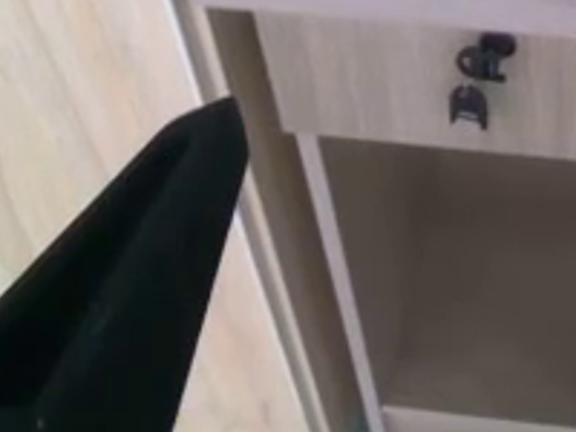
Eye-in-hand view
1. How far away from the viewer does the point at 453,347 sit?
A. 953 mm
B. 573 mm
A. 953 mm
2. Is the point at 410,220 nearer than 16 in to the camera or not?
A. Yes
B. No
B. No
